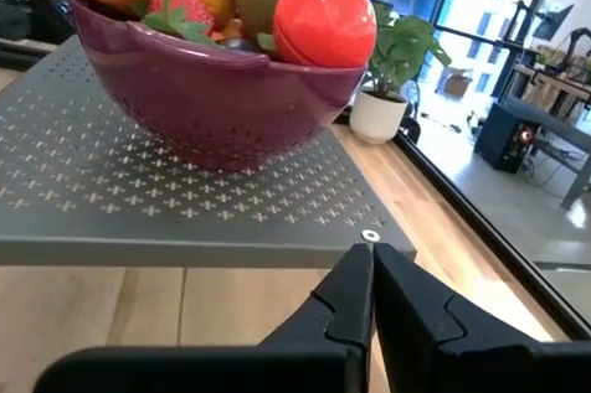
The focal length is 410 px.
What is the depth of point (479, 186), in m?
3.292
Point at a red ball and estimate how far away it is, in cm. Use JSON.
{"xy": [325, 24], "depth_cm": 18.9}
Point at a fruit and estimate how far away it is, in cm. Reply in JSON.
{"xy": [253, 4], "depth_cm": 22.3}
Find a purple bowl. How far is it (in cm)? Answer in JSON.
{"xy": [235, 105], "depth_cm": 16.2}
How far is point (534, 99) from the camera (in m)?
3.796
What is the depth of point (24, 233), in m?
0.142
